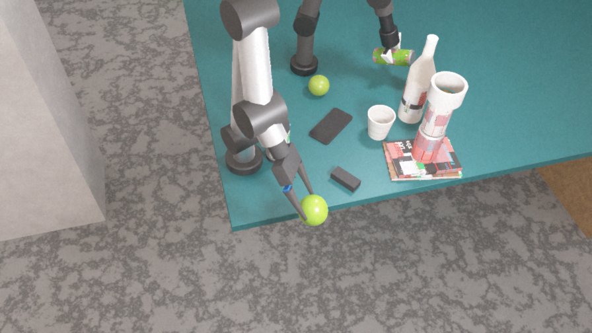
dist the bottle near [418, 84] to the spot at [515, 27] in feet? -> 2.5 ft
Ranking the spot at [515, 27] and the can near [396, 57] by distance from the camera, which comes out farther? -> the spot at [515, 27]
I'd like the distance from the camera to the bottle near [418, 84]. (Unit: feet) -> 4.6 ft
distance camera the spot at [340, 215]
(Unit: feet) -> 7.9 ft
